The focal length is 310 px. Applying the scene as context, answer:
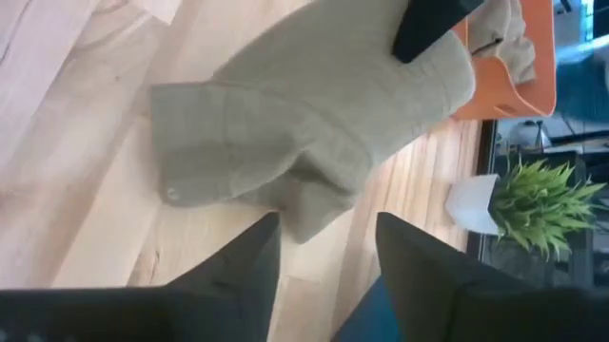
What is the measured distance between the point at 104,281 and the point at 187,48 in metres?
0.19

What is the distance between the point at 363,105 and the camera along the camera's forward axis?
6.97 inches

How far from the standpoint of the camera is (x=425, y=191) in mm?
453

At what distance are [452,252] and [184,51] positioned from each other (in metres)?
0.26

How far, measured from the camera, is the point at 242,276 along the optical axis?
0.06 meters

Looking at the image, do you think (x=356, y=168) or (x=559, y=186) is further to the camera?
(x=559, y=186)

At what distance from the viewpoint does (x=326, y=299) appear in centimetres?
32.7

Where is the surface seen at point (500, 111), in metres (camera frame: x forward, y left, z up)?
(0.434, -0.285, 0.089)

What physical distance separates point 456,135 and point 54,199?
21.13 inches

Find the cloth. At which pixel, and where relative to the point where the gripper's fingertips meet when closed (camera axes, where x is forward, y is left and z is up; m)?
(314, 113), offset (0.069, 0.003, 0.053)

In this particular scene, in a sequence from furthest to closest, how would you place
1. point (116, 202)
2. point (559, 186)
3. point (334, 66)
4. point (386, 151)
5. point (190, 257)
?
point (559, 186)
point (190, 257)
point (116, 202)
point (386, 151)
point (334, 66)

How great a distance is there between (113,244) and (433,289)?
0.22 m

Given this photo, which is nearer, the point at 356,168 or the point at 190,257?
the point at 356,168

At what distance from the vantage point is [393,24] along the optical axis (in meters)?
0.16

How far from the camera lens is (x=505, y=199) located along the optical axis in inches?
15.96

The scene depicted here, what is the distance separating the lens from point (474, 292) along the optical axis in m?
0.06

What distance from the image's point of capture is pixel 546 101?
0.49 meters

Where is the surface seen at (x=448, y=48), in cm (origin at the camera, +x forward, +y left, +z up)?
(16.5, -8.0, 6.8)
